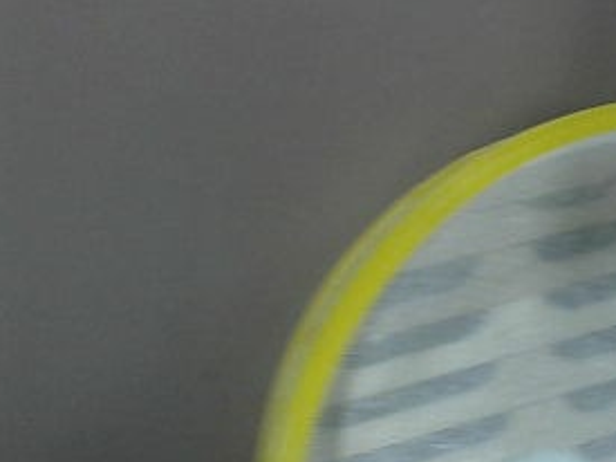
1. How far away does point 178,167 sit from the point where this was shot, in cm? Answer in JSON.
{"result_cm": 32}
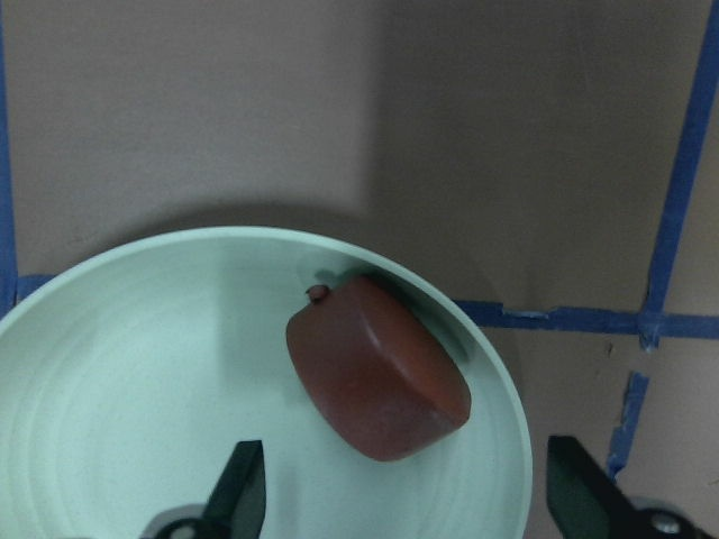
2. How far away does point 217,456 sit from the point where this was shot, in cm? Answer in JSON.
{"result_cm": 20}
